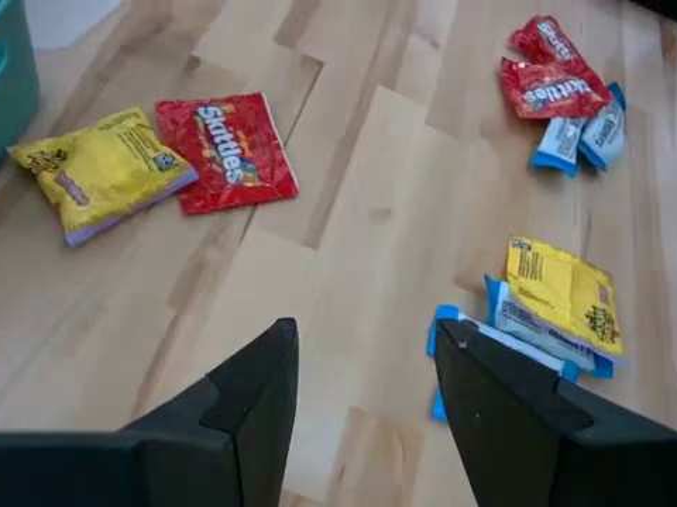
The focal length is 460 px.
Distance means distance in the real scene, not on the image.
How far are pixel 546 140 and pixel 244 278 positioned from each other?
25.3cm

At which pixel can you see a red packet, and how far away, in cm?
[224, 148], 28.3 cm

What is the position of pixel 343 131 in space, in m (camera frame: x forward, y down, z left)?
(0.322, -0.086, -0.003)

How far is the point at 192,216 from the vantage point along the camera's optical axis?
0.869 feet

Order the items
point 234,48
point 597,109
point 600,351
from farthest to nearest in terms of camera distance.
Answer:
point 597,109 > point 234,48 > point 600,351

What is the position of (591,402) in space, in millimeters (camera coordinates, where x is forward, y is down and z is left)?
(67, 22, -37)

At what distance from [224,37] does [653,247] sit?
0.359 m

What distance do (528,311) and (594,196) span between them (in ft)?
0.471

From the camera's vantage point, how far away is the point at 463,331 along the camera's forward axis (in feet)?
0.318

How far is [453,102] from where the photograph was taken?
365mm

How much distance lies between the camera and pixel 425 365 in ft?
0.859

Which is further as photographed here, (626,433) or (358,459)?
(358,459)

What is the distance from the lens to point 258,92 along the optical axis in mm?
319

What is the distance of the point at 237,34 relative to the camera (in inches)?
13.32

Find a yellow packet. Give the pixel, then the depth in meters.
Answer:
(98, 169), 0.242 meters

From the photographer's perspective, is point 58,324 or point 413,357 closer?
point 58,324

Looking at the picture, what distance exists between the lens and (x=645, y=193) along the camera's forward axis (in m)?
0.376

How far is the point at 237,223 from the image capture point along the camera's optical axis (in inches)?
10.65

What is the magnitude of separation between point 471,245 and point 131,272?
0.211m
